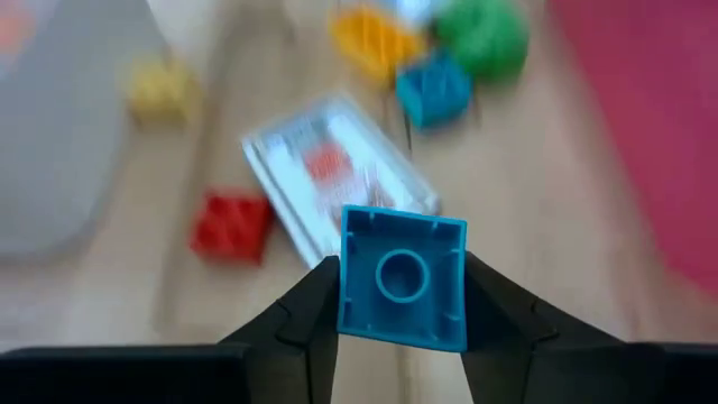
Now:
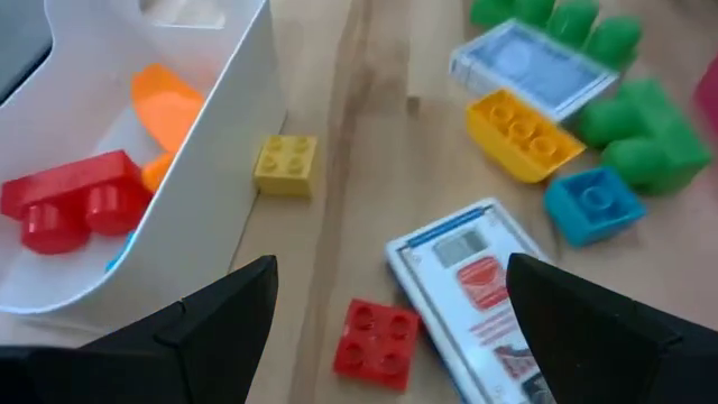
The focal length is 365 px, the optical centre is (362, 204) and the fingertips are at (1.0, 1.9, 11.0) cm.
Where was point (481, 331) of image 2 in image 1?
[316, 197]
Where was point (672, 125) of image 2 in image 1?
[498, 9]
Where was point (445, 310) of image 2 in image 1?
[286, 184]
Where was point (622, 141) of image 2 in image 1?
[461, 34]
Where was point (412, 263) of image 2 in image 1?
[262, 152]
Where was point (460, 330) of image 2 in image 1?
[299, 200]
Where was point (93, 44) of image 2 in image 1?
out of view
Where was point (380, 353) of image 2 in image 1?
[231, 232]
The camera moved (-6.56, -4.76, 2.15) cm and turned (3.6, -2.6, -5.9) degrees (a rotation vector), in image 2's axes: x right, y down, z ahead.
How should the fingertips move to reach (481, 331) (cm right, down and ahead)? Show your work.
Same point in image 1: (316, 197)
Lens distortion: small
With the camera's turn undone = (316, 197) rotated by (-3.6, 2.6, 5.9) degrees = (332, 216)
Disparity in x = 332 - 481 = -149 px
Pixels from centre = 332 - 362 = -30 px
Depth = (focal length * move right - pixels from centre * move ahead) / disparity = (365 * (-6.56) - (-30) * 2.15) / (-149) = (-2394.4 - (-64.5)) / (-149) = -2329.9 / (-149) = 15.6 cm
Right of the camera = (x - centre x) * depth / focal length = (481 - 362) * 15.6 / 365 = 5.1 cm
Down from the camera = (y - centre y) * depth / focal length = (331 - 204) * 15.6 / 365 = 5.4 cm
Offset = (right, down, depth) - fingertips = (5.1, 5.4, 15.6) - (1.0, 1.9, 11.0) = (4.1, 3.5, 4.6) cm
Would the fingertips close on that exact spot? no
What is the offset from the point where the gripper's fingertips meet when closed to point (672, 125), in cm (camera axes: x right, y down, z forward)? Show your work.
Same point in image 1: (498, 9)
Lens distortion: small
With the camera's turn undone = (498, 9) rotated by (-3.6, 2.6, 5.9) degrees = (531, 50)
Disparity in x = 531 - 672 = -141 px
Pixels from centre = 531 - 362 = 169 px
Depth = (focal length * move right - pixels from centre * move ahead) / disparity = (365 * (-6.56) - 169 * 2.15) / (-141) = (-2394.4 - 363.35) / (-141) = -2757.75 / (-141) = 19.6 cm
Right of the camera ≈ 16.9 cm
Down from the camera ≈ -4.3 cm
Offset = (right, down, depth) - fingertips = (16.9, -4.3, 19.6) - (1.0, 1.9, 11.0) = (15.9, -6.2, 8.6) cm
Would the fingertips close on that exact spot? no
